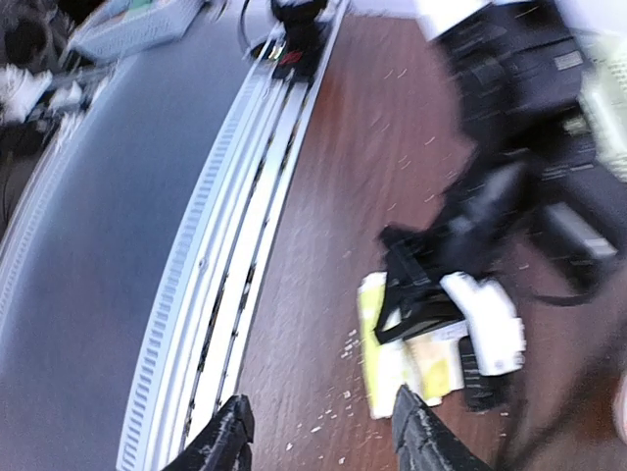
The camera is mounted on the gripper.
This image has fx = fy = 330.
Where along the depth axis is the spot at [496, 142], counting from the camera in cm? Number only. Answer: 15.9
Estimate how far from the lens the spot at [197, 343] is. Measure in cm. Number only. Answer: 33.4
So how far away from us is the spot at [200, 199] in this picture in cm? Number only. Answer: 40.9
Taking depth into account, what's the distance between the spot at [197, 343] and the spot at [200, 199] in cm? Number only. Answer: 18.1
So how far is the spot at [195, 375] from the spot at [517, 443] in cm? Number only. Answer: 34.5
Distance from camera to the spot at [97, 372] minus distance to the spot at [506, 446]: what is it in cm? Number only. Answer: 8.2
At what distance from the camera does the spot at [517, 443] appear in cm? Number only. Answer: 24.5
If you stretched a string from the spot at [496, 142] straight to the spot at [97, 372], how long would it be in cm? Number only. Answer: 46.6
